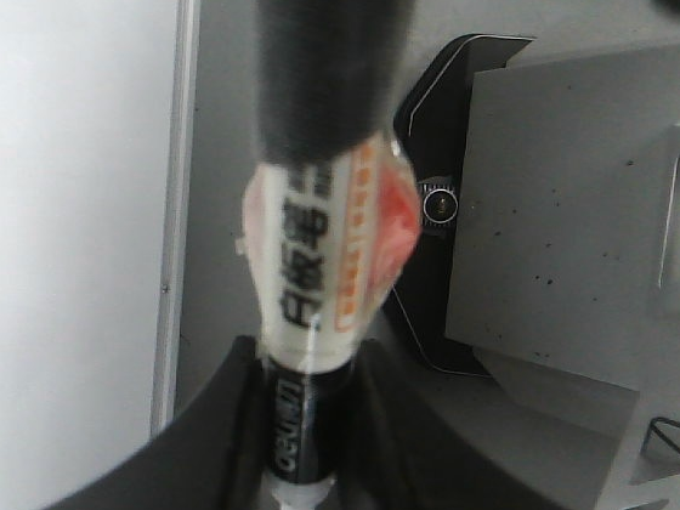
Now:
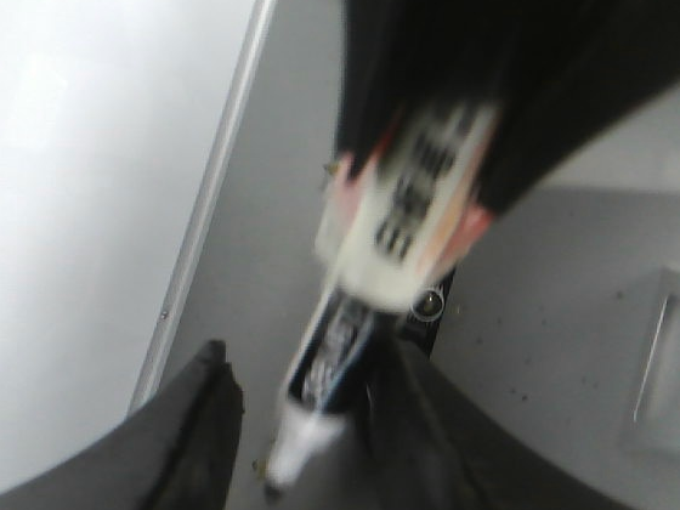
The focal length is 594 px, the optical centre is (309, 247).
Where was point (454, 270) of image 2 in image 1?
[461, 165]
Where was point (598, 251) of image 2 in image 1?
[601, 121]
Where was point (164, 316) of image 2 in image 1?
[168, 291]
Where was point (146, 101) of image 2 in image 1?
[89, 85]
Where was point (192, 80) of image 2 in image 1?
[133, 50]
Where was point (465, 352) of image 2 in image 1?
[486, 248]
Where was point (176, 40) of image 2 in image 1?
[104, 12]
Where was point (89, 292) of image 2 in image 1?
[85, 289]
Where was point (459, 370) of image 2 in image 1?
[483, 266]
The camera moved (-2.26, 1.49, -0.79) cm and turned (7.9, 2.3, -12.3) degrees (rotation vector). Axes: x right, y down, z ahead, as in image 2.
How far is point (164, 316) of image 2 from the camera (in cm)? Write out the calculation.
Match in image 1: (168, 291)
Lens distortion: small
Corrected for the turn = (168, 291) rotated by (-7.9, -2.3, 12.3) degrees = (125, 340)
Disparity in x = 125 − 164 = -39 px
Pixels from centre = 125 − 309 = -184 px
Depth = (focal length × move right − pixels from centre × move ahead) / disparity = (594 × (-2.26) − (-184) × (-0.79)) / (-39) = (-1342.44 − 145.36) / (-39) = -1487.8 / (-39) = 38.1 cm
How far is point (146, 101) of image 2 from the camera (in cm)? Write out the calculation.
Match in image 1: (89, 85)
Lens distortion: small
Corrected for the turn = (89, 85) rotated by (-7.9, -2.3, 12.3) degrees = (100, 124)
Disparity in x = 100 − 146 = -46 px
Pixels from centre = 100 − 309 = -209 px
Depth = (focal length × move right − pixels from centre × move ahead) / disparity = (594 × (-2.26) − (-209) × (-0.79)) / (-46) = (-1342.44 − 165.11) / (-46) = -1507.55 / (-46) = 32.8 cm
